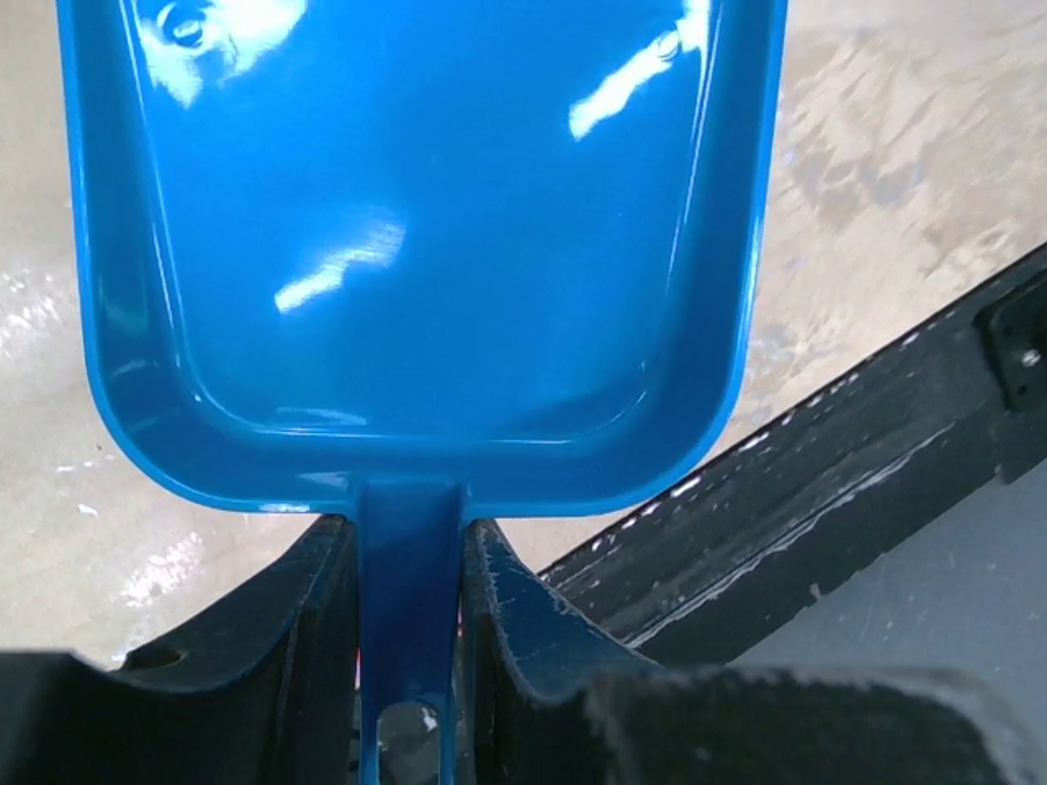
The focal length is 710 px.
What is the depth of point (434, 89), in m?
0.13
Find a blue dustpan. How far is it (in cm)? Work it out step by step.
Position in the image: (421, 197)
Edges: (94, 390), (735, 390)
Apparent size = 735 - 94 = 641 px
Actual size ≈ 11.2 cm
Distance = focal length × actual size / apparent size = 710 × 11.2 / 641 = 12.4 cm
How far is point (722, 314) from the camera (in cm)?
12.6
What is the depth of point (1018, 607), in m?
0.45
